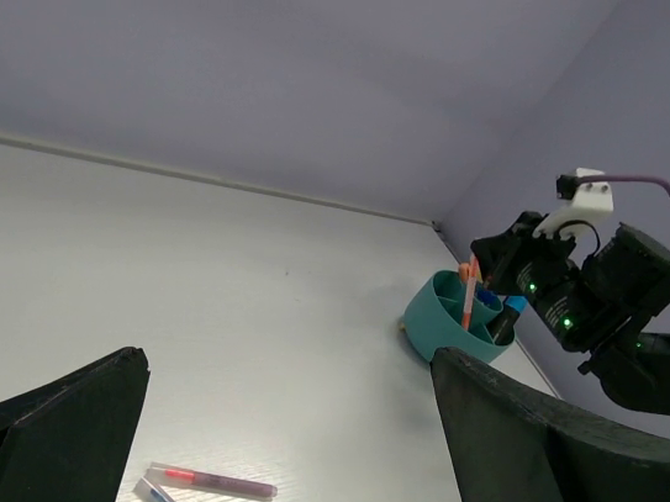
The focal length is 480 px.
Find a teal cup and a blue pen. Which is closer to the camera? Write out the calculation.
Teal cup: at (433, 313), depth ≈ 66.6 cm
Blue pen: at (153, 496), depth ≈ 40.3 cm
Compare the depths: 40.3 < 66.6
Closer to the camera: blue pen
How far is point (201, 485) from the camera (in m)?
0.429
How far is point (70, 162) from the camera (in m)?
0.649
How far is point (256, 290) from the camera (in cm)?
64.6
